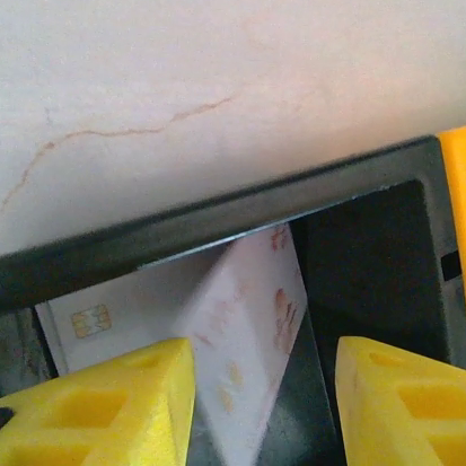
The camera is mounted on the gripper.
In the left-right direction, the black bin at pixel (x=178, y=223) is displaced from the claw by 17 mm left.
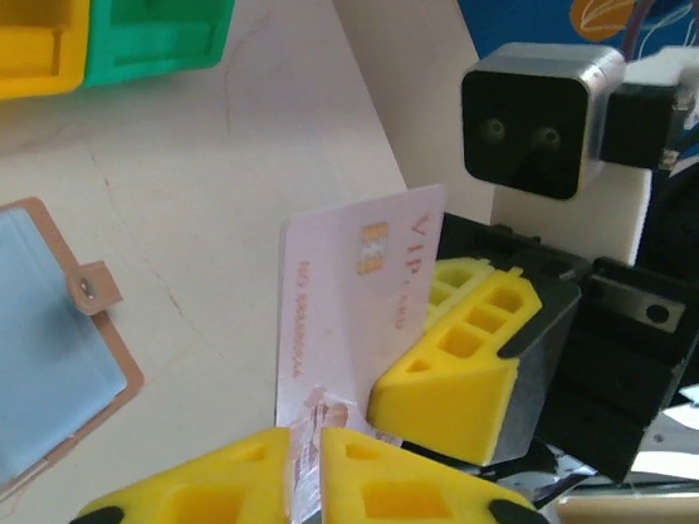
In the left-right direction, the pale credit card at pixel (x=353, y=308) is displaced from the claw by 11 mm right.
